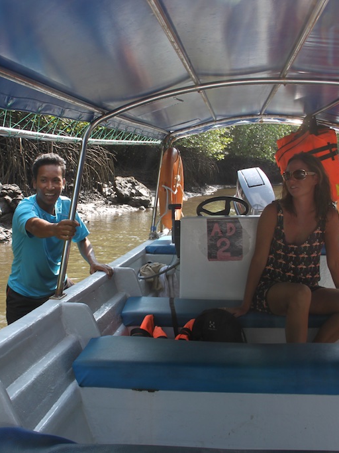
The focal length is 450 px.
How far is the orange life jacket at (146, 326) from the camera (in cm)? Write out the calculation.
Opposite edges: (130, 332), (166, 335)
Real size: about 21.0 cm
Apparent size = sqrt((166 - 130)^2 + (335 - 332)^2) = 36 px
Depth = focal length * real size / apparent size = 450 * 21.0 / 36 = 262.5 cm
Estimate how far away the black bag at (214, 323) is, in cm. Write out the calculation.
Opposite edges: (190, 334), (244, 336)
Real size: about 28.2 cm
Apparent size = sqrt((244 - 190)^2 + (336 - 334)^2) = 54 px
Depth = focal length * real size / apparent size = 450 * 28.2 / 54 = 235.0 cm
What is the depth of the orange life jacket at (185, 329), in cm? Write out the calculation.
Opposite edges: (194, 318), (179, 339)
Real size: about 14.3 cm
Apparent size = sqrt((194 - 179)^2 + (339 - 318)^2) = 26 px
Depth = focal length * real size / apparent size = 450 * 14.3 / 26 = 247.5 cm
